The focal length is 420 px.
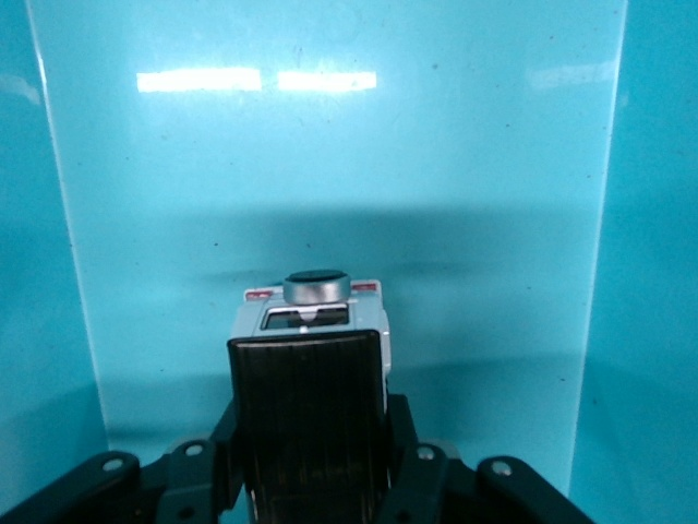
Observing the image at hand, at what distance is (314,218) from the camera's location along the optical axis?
0.17 metres

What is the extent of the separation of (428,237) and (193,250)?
95 mm

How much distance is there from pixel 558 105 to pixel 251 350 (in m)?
0.15

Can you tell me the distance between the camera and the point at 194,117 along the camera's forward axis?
0.519 feet

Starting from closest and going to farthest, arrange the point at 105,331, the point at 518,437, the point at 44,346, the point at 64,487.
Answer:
the point at 64,487 → the point at 44,346 → the point at 105,331 → the point at 518,437

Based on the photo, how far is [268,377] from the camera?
0.403 feet

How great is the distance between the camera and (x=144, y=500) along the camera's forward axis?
10.4cm

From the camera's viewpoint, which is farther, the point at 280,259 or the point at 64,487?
the point at 280,259

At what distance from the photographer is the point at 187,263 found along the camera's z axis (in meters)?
0.17

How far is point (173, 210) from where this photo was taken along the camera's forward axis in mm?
166

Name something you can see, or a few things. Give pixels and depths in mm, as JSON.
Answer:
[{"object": "jeep", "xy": [311, 317], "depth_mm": 136}]

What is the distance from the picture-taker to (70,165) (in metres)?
0.16

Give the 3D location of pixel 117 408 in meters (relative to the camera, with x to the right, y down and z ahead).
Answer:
(-0.103, 0.064, 0.184)

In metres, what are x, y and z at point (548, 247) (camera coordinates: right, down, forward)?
(0.083, -0.007, 0.178)

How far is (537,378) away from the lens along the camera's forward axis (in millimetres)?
192

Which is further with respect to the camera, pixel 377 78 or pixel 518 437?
pixel 518 437

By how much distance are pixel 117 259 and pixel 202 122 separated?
0.212 feet

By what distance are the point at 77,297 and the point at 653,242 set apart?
0.22 m
